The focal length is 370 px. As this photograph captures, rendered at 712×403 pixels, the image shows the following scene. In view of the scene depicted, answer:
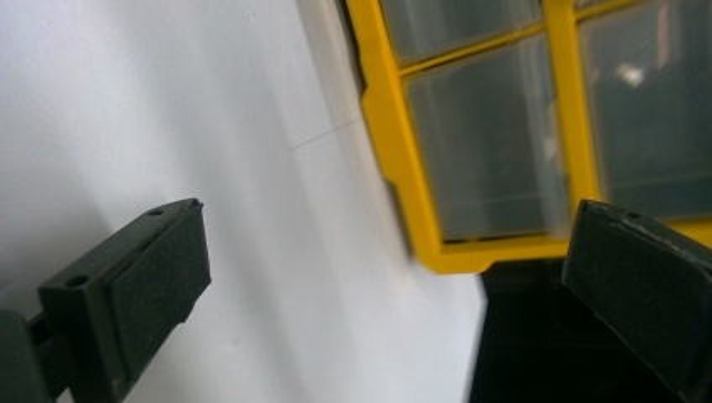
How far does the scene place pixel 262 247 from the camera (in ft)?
0.454

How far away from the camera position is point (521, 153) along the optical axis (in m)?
0.210

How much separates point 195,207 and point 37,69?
0.167 feet

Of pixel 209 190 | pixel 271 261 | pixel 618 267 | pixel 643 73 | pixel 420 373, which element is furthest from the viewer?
pixel 420 373

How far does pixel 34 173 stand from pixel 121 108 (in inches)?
1.10

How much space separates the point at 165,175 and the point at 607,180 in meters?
0.219

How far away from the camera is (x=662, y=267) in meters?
0.068

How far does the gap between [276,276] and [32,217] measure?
0.079 meters

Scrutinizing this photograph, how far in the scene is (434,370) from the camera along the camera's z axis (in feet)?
0.902

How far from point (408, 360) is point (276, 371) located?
0.129 meters

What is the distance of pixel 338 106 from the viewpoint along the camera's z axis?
20.5cm

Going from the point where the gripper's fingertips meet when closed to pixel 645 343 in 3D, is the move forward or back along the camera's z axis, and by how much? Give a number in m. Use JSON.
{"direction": "back", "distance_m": 0.041}

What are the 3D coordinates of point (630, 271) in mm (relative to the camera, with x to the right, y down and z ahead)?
(56, 14, 74)

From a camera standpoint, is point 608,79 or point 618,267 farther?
point 608,79

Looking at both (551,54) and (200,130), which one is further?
(551,54)

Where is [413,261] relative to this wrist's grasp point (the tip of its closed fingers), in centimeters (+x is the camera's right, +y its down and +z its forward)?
(3.5, 3.8, 15.8)

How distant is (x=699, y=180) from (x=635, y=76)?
0.211ft

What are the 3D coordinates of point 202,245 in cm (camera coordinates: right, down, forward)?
(-3.4, 1.0, 8.0)

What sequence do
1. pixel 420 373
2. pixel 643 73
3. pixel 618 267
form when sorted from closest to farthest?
pixel 618 267 → pixel 643 73 → pixel 420 373

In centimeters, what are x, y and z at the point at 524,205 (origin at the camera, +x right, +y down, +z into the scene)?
(10.2, 0.3, 22.0)

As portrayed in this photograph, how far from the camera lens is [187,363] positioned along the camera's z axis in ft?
0.344

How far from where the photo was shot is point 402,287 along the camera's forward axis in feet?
0.808

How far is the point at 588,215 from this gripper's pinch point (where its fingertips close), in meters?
0.053

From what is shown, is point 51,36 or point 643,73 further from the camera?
point 643,73

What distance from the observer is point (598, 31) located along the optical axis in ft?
0.595

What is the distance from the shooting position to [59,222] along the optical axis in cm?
8.3

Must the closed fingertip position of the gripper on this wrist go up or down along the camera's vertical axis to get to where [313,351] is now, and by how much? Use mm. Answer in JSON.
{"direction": "down", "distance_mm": 58}
